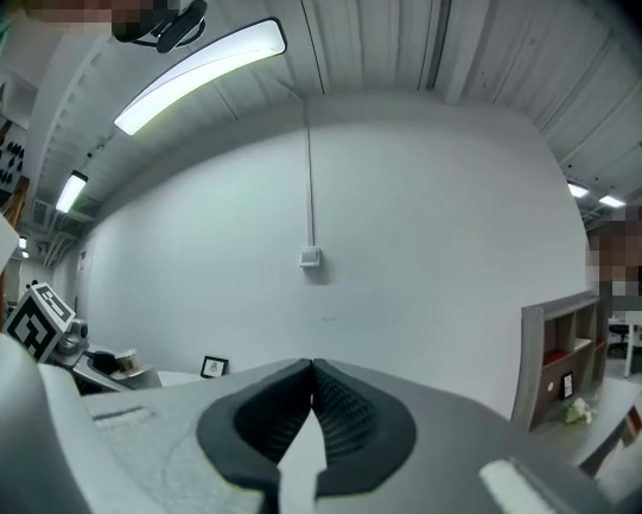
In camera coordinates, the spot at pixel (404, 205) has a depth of 80.0 cm.
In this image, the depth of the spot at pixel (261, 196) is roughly 93.7 cm.
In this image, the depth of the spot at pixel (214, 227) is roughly 94.6 cm.
